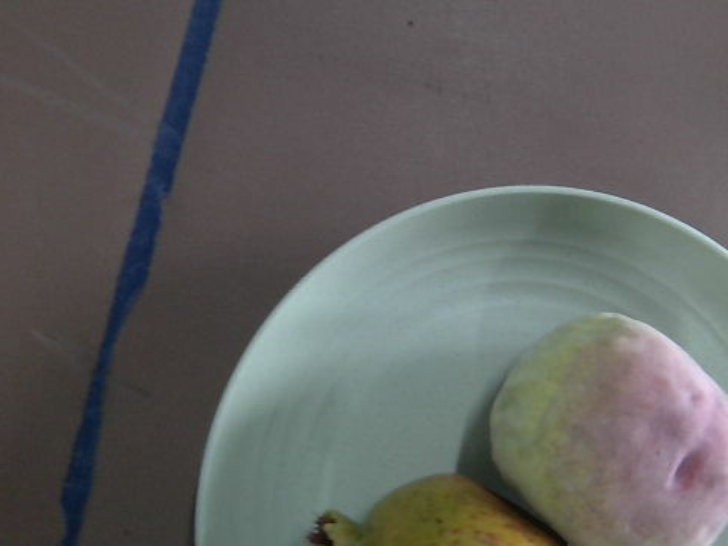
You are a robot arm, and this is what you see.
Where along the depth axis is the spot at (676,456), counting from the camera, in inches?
Depth: 7.6 in.
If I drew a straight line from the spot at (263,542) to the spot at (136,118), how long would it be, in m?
approx 0.161 m
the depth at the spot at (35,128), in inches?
10.5 in.
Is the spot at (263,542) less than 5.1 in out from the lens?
Nope.
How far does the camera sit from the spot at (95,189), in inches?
Around 10.5 in.
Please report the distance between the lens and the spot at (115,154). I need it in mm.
About 268 mm from the camera.
